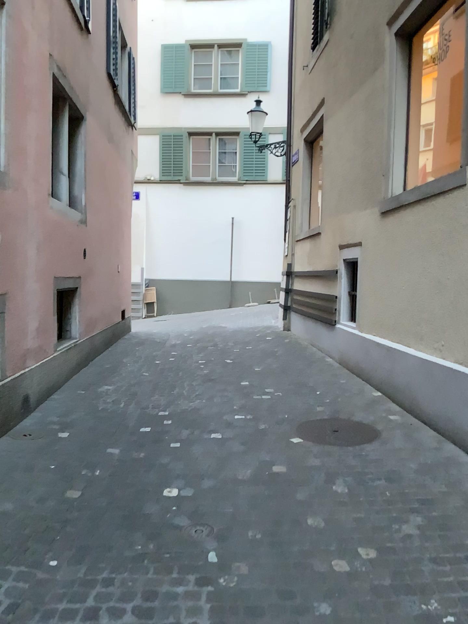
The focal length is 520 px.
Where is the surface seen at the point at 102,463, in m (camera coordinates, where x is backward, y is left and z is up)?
(-3.63, 0.92, -1.11)

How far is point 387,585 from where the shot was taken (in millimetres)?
2283

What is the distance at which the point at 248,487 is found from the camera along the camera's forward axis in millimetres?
3264

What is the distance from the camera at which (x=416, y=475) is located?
134 inches

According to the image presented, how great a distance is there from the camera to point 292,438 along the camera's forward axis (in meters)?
4.12

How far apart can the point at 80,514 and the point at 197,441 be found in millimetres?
1334

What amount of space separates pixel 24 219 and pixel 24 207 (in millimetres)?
100

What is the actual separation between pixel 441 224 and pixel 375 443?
194 cm

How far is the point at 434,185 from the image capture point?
4496 mm

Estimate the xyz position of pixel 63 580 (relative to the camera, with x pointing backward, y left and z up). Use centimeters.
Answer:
(-231, 76, -123)

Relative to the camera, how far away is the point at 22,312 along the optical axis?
4.29 metres

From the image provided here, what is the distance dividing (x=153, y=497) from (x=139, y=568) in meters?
0.73

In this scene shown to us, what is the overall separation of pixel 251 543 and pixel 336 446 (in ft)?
4.91

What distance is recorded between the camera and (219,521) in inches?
112

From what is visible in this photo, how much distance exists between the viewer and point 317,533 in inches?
107

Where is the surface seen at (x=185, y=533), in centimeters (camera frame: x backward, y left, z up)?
(-272, 25, -120)

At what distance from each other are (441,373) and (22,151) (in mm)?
3939

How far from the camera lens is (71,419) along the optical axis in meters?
4.53
